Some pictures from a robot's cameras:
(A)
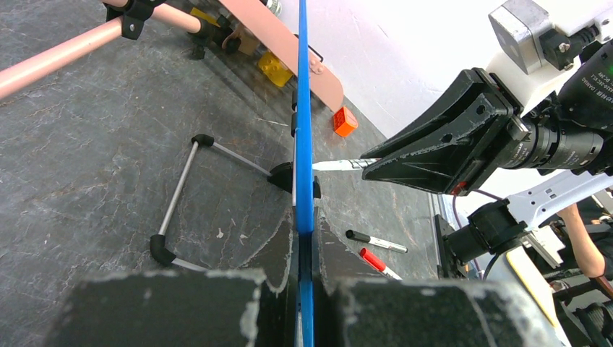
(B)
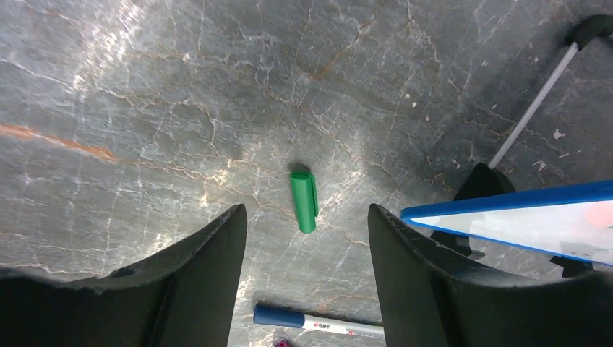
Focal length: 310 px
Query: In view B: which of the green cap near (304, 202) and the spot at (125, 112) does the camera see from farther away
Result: green cap near (304, 202)
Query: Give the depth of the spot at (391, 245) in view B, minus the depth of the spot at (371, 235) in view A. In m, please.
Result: -0.367
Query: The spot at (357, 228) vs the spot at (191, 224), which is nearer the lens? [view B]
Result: spot at (191, 224)
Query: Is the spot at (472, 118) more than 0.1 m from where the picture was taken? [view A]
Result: Yep.
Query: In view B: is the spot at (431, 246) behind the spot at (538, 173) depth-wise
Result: Nope.
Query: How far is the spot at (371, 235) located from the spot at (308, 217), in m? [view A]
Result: 0.378
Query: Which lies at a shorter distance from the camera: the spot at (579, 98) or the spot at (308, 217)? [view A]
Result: spot at (308, 217)
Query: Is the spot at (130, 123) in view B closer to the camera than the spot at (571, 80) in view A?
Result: Yep.
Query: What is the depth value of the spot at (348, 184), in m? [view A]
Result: 0.523
